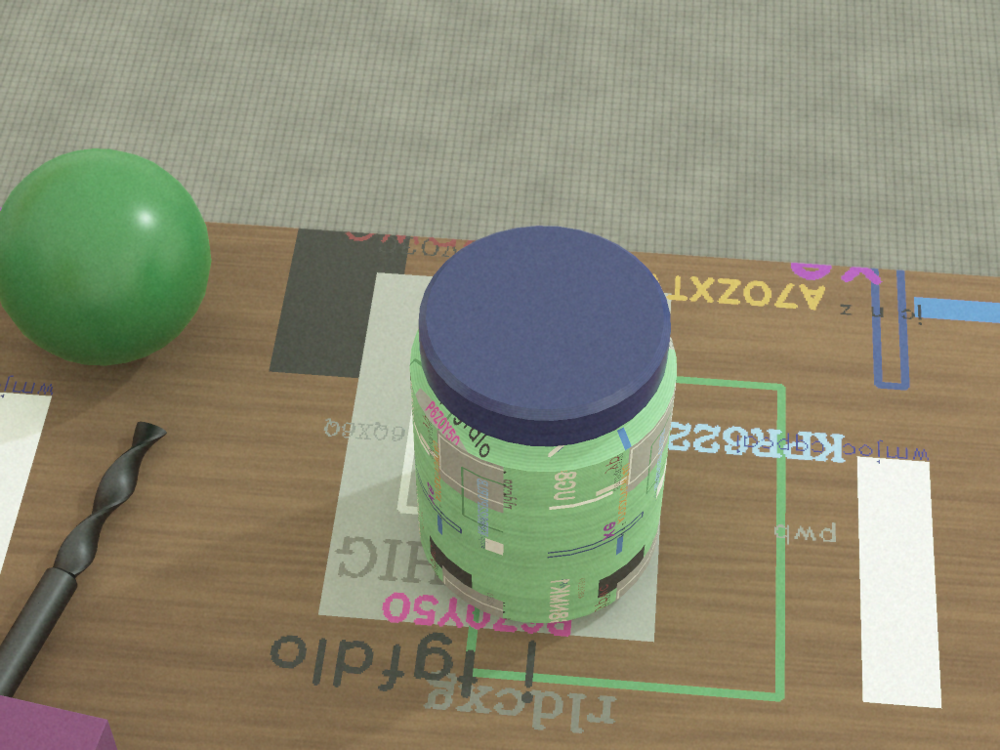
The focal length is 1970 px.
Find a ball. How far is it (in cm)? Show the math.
Pixel: (102, 257)
Edge pixels: (105, 149), (105, 364)
Span in pixels = 364 − 149 = 215 px
Physical span ≈ 6.5 cm
Distance = focal length × physical span / span in pixels = 1970 × 6.5 / 215 = 59.6 cm
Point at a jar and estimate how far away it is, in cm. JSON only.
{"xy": [541, 421], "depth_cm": 48.9}
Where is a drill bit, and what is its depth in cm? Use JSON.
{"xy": [70, 563], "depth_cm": 57.0}
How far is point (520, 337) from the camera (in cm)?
50.2
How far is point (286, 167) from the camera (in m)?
1.978
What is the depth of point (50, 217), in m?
0.578
